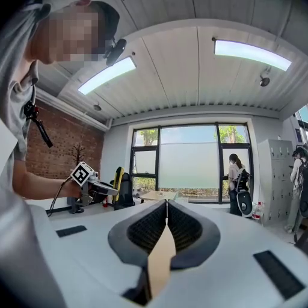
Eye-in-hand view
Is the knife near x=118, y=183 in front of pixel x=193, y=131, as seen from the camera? yep
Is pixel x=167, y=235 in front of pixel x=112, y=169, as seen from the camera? yep
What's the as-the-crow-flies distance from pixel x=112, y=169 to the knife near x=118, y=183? 2.77 metres
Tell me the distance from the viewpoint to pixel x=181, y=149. 2.47 metres
